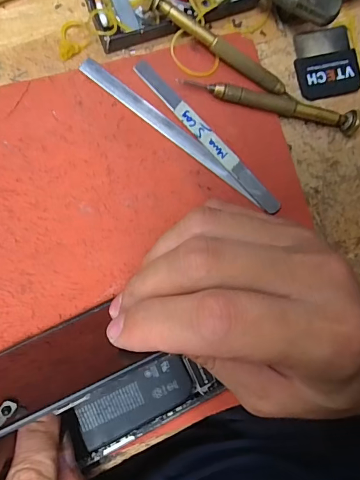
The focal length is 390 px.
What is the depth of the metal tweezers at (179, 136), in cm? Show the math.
Edges: (86, 59), (280, 205)
True size across the line of sight: about 13.7 cm
Size in pixels = sqrt((280 - 86)^2 + (205 - 59)^2) = 243 px
Distance = focal length * true size / size in pixels = 390 * 13.7 / 243 = 22.0 cm
